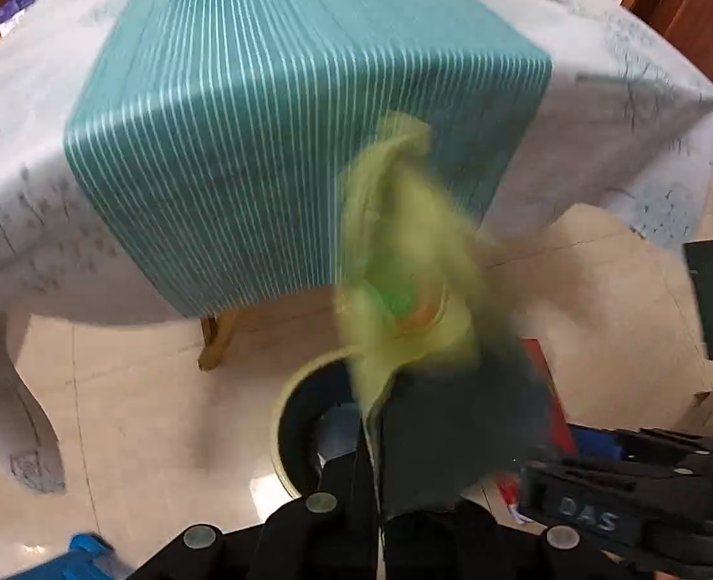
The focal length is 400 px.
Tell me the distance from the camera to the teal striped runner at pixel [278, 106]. 165 mm
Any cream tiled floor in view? yes
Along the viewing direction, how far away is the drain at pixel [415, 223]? not in the image
